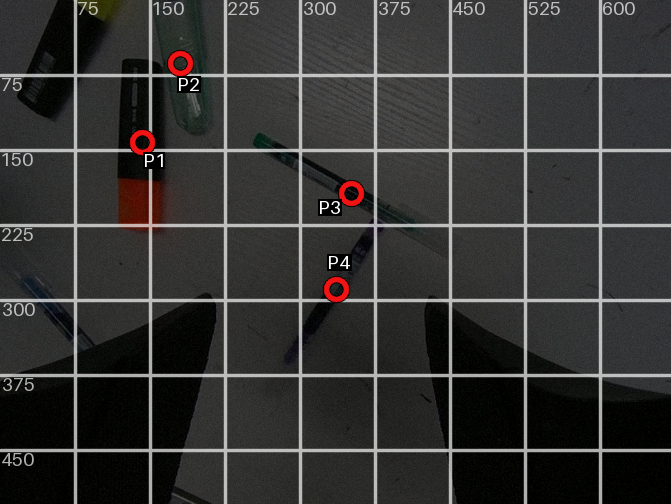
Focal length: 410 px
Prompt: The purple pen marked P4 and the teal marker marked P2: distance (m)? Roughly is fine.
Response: roughly 0.17 m

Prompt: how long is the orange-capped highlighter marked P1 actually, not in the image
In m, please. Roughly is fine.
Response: roughly 0.11 m

